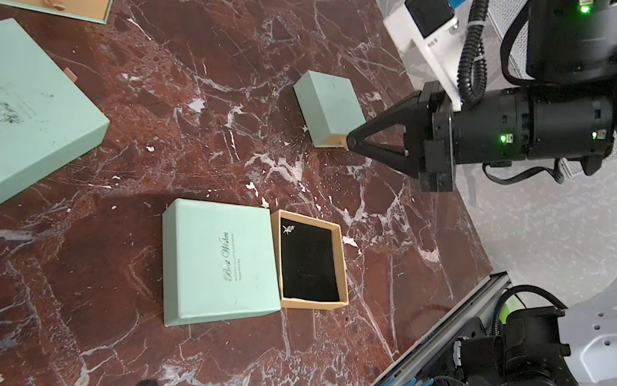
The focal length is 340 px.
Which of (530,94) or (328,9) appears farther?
(328,9)

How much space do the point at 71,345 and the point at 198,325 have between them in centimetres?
9.0

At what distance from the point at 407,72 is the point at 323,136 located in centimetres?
47.5

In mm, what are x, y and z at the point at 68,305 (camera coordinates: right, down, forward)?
(-167, 74, 239)

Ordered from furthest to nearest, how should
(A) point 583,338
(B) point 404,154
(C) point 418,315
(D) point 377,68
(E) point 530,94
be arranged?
1. (D) point 377,68
2. (C) point 418,315
3. (A) point 583,338
4. (B) point 404,154
5. (E) point 530,94

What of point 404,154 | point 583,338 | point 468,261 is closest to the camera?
point 404,154

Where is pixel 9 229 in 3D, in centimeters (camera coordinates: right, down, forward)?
(-20.3, 2.3, 23.4)

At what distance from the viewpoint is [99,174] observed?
285 mm

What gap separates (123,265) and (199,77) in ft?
0.706

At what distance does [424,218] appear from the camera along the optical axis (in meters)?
0.603

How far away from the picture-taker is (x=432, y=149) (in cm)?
27.7

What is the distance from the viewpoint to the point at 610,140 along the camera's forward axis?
0.814ft

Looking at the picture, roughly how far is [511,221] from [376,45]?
1.489 feet

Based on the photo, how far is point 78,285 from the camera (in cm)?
24.8

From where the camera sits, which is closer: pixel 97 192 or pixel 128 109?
pixel 97 192

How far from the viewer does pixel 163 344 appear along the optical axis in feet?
0.879

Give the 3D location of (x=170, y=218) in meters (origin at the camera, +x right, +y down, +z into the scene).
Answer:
(-0.114, 0.020, 0.285)

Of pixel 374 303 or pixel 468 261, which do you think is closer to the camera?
pixel 374 303

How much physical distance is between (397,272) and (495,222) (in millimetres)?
379

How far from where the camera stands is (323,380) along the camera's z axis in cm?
34.8

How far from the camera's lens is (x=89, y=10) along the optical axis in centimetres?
32.0

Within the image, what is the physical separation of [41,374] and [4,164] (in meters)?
0.127

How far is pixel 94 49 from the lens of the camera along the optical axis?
32.4 centimetres
